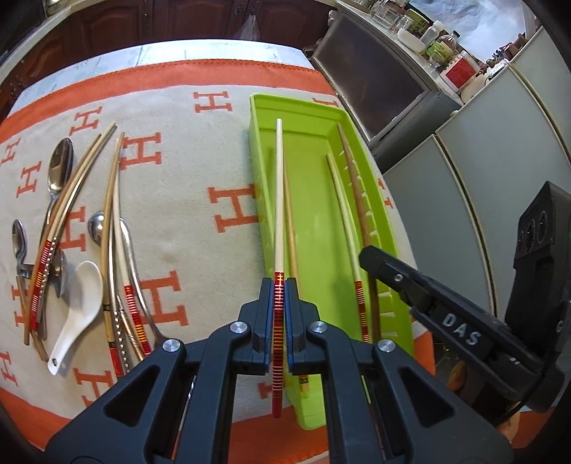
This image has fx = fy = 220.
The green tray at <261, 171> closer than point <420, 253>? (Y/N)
Y

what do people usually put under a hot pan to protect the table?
a trivet or heatproof mat

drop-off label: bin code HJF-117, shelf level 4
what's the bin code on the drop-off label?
HJF-117

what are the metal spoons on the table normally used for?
they're for scooping up, stirring or eating food.

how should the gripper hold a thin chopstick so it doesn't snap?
gently, near the middle

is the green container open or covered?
open, no lid on it

